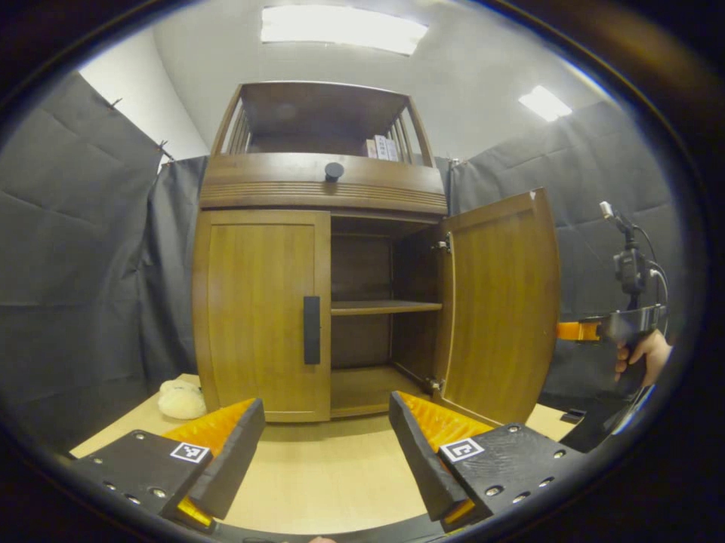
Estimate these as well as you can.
[request] 300 mm — is the shelf at (384, 307) closer than that to the camera? Answer yes or no.
[reply] No.
[request] Which is nearer in depth, the point at (195, 238) or the point at (356, 401)?
[reply] The point at (195, 238).
[request] Camera distance of the brown wooden shoe cabinet at (319, 182)?
[reply] 491 mm.
[request] Let me know the depth of the black bar handle at (311, 329).
[reply] 451 mm.
[request] Of the point at (158, 180) and the point at (459, 265), which has the smaller depth?
[reply] The point at (459, 265).
[request] Work out how far the point at (150, 415) is from the camera's viewpoint.
[reply] 332 mm.
